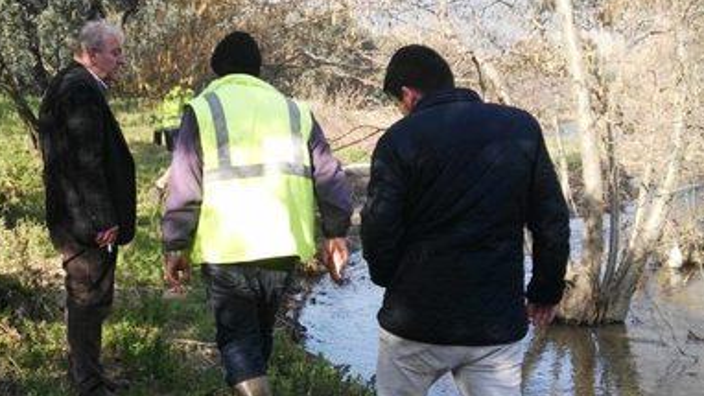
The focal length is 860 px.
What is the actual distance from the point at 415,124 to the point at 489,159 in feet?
1.02

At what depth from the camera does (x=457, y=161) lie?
3364mm

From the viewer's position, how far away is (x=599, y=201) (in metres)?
11.3

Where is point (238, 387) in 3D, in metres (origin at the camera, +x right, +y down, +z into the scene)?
(-0.55, 0.93, 4.19)

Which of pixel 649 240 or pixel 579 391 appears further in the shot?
pixel 649 240

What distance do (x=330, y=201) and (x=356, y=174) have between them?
1624cm

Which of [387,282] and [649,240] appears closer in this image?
[387,282]

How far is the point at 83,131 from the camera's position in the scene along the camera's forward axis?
4580mm

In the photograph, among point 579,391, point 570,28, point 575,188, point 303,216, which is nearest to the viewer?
point 303,216

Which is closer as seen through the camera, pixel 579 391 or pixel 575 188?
pixel 579 391

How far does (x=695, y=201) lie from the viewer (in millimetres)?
11875

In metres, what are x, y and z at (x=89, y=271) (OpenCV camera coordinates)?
(-1.48, 0.42, 4.78)

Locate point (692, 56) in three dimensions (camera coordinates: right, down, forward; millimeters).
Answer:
(3909, -1641, 10394)

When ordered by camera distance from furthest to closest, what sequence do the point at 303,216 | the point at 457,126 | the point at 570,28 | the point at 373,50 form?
the point at 373,50 > the point at 570,28 > the point at 303,216 > the point at 457,126

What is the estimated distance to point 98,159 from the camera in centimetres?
465

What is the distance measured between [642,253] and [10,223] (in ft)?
25.8

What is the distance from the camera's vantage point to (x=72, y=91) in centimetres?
458

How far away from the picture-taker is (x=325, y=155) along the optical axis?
4.24 metres

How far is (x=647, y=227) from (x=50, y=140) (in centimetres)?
859

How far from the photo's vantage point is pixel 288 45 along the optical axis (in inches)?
499

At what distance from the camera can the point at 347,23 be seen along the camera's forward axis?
38.1ft

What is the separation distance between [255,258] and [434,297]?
967 mm

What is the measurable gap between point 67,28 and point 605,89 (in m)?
12.8
